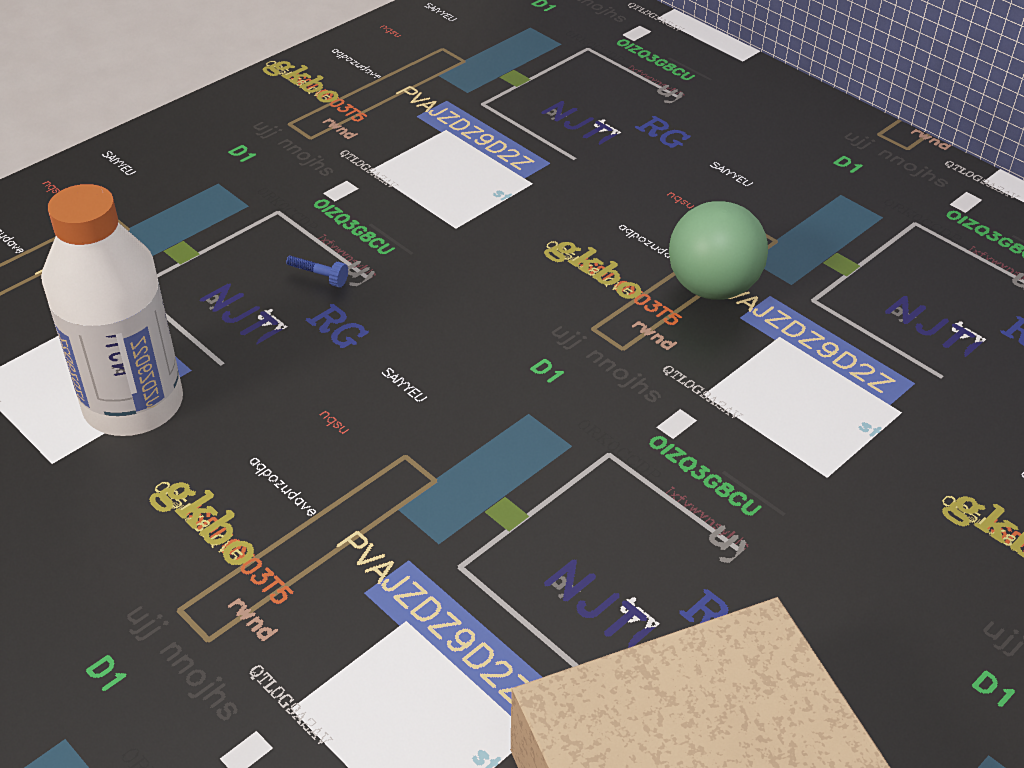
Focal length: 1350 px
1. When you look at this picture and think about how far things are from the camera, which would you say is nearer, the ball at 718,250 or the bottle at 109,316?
The bottle is closest.
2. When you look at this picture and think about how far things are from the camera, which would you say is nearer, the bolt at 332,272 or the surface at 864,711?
The surface at 864,711 is closest.
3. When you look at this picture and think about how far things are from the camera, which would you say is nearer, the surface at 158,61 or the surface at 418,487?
The surface at 418,487 is closest.
